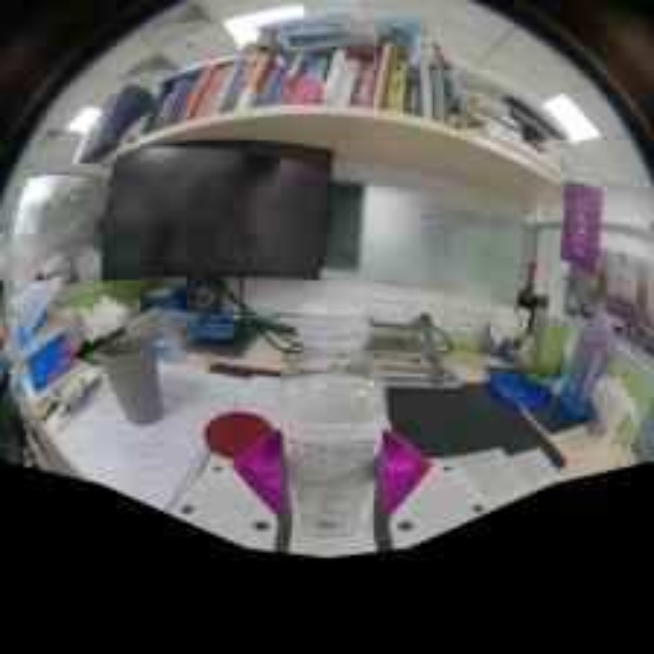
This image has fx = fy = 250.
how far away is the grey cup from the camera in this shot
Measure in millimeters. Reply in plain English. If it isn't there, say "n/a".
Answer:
The camera sees the grey cup at a depth of 223 millimetres.
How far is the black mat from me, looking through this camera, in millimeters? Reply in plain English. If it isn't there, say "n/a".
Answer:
From the viewpoint of this photo, the black mat is 334 millimetres away.
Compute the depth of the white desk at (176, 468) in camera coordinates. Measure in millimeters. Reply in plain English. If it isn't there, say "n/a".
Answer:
Along the camera's viewing axis, the white desk at (176, 468) is 198 millimetres out.
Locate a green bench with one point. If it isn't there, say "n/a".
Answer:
n/a
